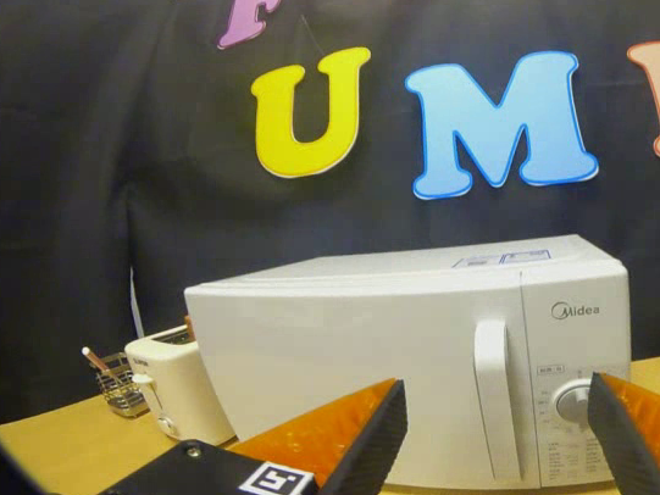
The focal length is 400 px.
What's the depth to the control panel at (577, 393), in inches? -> 8.4 in.
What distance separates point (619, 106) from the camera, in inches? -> 21.1 in.
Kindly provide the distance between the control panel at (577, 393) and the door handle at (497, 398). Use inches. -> 2.2 in.
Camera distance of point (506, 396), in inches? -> 8.8 in.
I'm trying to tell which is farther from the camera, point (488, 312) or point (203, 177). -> Point (203, 177).
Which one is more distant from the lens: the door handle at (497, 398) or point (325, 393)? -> Point (325, 393).
